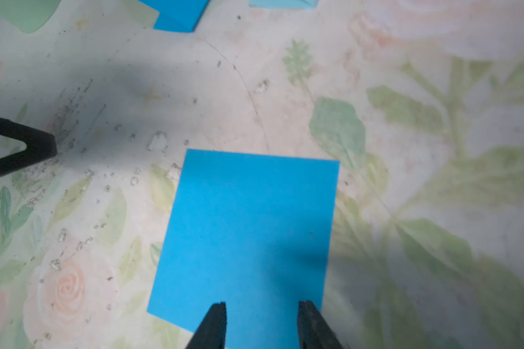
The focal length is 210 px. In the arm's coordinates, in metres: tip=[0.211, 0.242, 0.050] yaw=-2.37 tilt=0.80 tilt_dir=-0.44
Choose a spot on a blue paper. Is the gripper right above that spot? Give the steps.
Blue paper: at (245, 250)
Where the gripper would land: (279, 294)
Gap right in the image ≈ -0.023 m
Gap up in the image ≈ 0.024 m
Image right, in the arm's axes = (cos(yaw), sin(yaw)) = (cos(-2.37), sin(-2.37)) = (-0.717, -0.697)
Image up, in the arm's axes = (-sin(yaw), cos(yaw)) = (0.697, -0.717)
Move = gap right × image right + gap up × image up = -0.023 × (-0.717, -0.697) + 0.024 × (0.697, -0.717) = (0.033, -0.001) m
New position = tip + move = (0.211, 0.242) + (0.033, -0.001) = (0.244, 0.241) m
Distance to move = √(0.033² + (-0.001)²) = 0.033 m
Lined up (within 0.02 m)? 0.033 ≥ 0.02, so no
